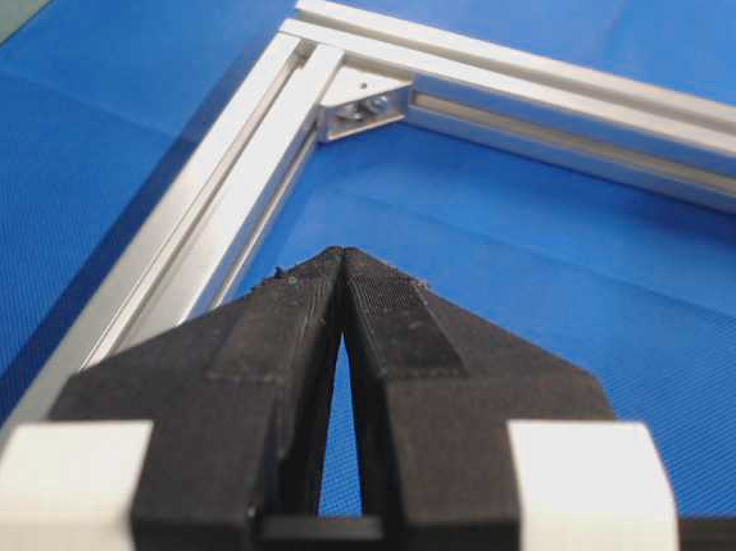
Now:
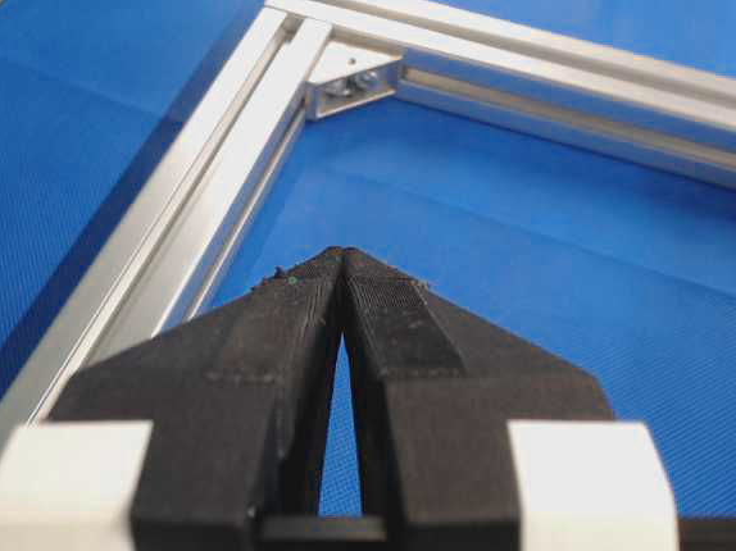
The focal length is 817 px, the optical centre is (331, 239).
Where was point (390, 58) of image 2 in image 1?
[400, 83]
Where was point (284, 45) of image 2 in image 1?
[296, 69]
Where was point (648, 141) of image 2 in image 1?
[650, 167]
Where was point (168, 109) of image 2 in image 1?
[182, 130]
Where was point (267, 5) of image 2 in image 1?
[281, 31]
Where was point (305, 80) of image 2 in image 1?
[317, 103]
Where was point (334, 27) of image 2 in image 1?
[345, 53]
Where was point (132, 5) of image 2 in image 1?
[149, 30]
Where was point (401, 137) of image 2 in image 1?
[409, 160]
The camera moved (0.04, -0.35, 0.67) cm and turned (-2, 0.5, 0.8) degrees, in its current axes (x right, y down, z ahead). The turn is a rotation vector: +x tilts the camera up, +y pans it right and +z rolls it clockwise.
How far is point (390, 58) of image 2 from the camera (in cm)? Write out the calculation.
Same point in image 1: (400, 83)
Lens distortion: small
Corrected for the turn = (400, 83) rotated by (2, -0.5, -0.8) degrees = (391, 52)
Parallax in y = 52 - 58 = -6 px, too small to triangulate
Depth ≈ 31.7 cm
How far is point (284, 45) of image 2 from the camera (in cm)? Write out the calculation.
Same point in image 1: (296, 69)
Lens distortion: small
Corrected for the turn = (296, 69) rotated by (2, -0.5, -0.8) degrees = (286, 39)
Parallax in y = 39 - 45 = -6 px, too small to triangulate
Depth ≈ 32.1 cm
